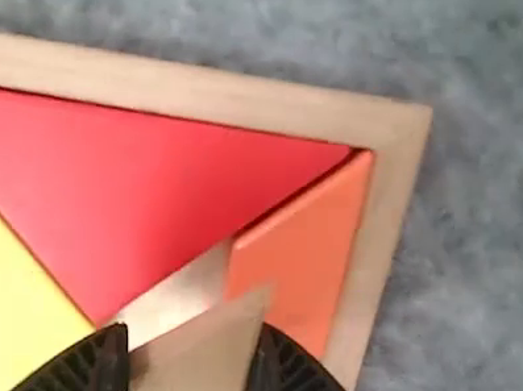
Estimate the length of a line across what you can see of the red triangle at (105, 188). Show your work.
Actual size: about 4.8 cm
Edge pixels: (85, 314), (119, 109)
Apparent size = sqrt((119 - 85)^2 + (314 - 109)^2) = 208 px
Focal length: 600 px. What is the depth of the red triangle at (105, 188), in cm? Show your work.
Depth = focal length * actual size / apparent size = 600 * 4.8 / 208 = 13.8 cm
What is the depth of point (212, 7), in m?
0.128
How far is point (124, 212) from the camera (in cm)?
13.3
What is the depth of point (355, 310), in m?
0.140
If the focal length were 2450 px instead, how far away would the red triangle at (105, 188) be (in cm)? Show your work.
Depth = focal length * actual size / apparent size = 2450 * 4.8 / 208 = 56.5 cm
